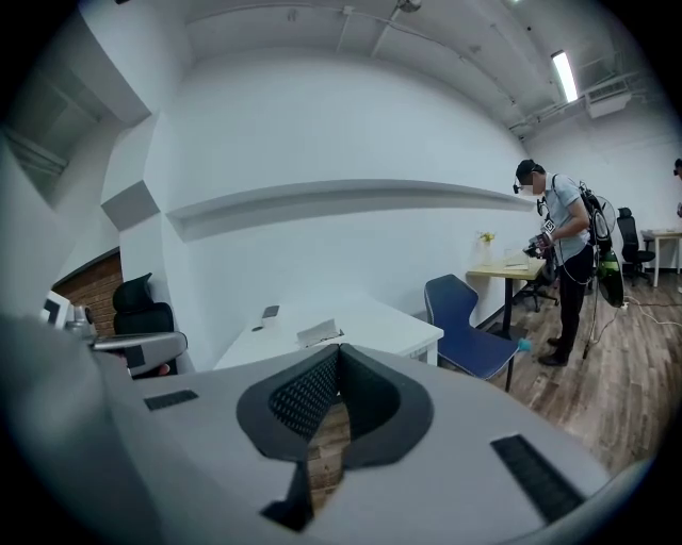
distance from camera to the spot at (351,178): 0.836 m
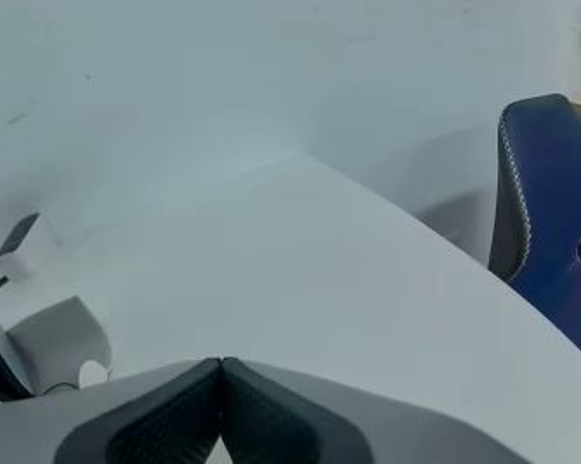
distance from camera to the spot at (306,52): 0.452 m
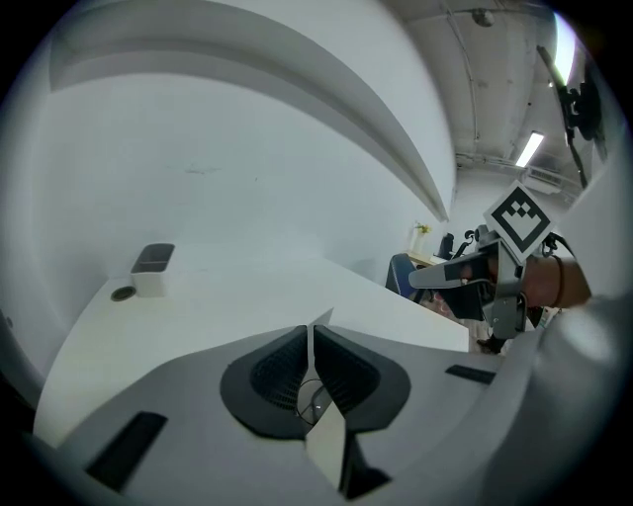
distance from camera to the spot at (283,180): 0.467 m
